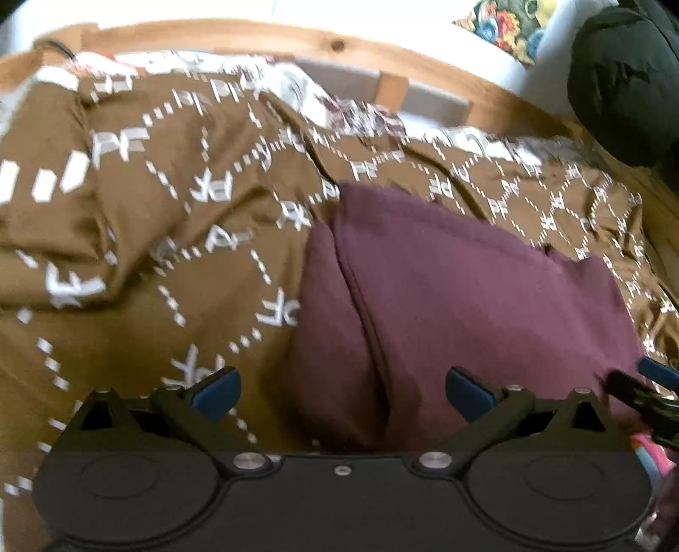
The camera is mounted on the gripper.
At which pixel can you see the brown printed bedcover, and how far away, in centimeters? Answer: column 169, row 263, 16.2 centimeters
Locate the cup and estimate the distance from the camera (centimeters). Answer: I can't tell, because I don't see any cup.
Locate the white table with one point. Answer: This image doesn't seem to have a white table in it.
